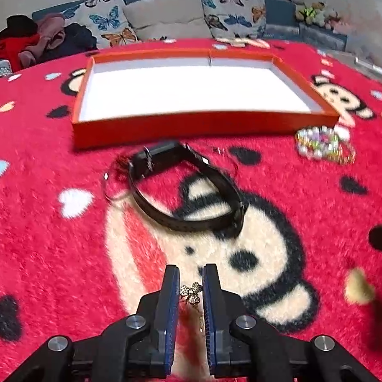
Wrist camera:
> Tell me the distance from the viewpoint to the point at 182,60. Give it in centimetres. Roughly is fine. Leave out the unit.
36
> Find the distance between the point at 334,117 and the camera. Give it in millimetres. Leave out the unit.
268
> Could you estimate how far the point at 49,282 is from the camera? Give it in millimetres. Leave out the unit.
144
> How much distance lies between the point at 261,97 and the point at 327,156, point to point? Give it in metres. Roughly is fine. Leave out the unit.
0.12
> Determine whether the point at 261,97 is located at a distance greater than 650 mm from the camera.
Nope
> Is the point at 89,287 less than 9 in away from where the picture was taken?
Yep
